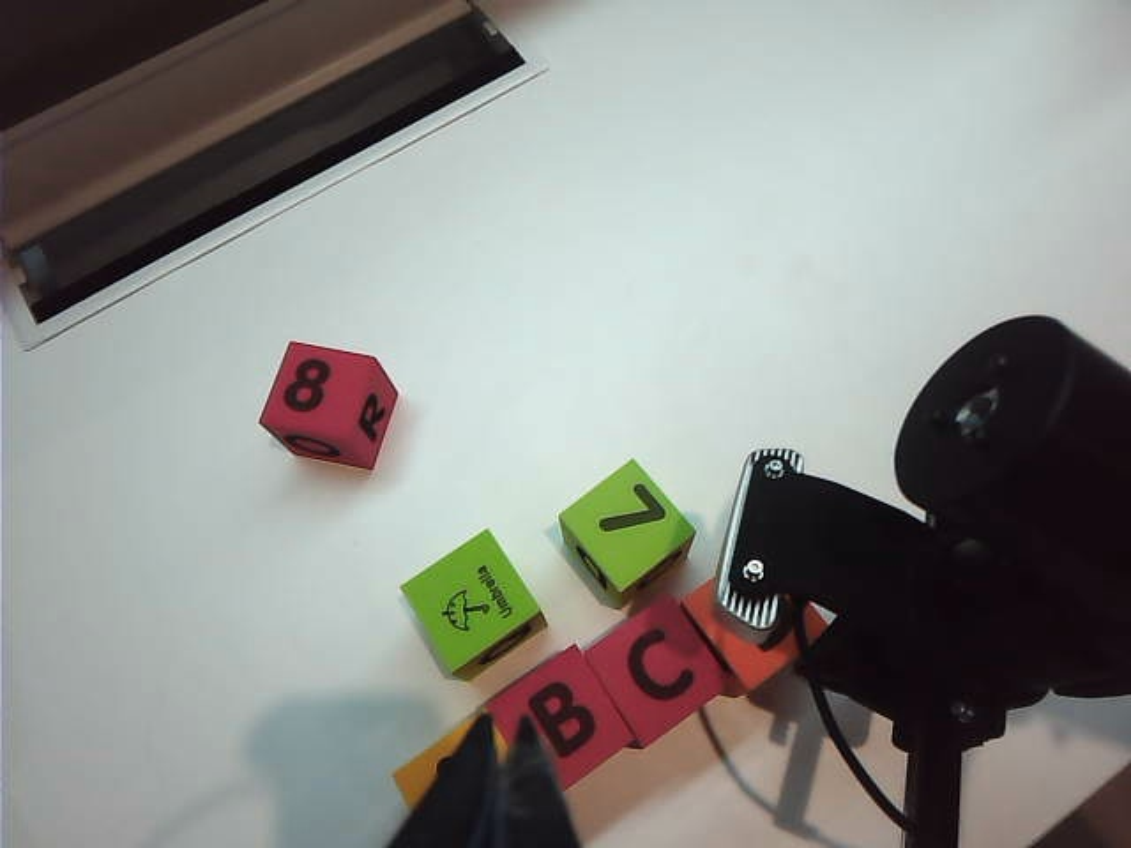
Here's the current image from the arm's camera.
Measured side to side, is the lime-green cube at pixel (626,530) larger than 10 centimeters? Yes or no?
no

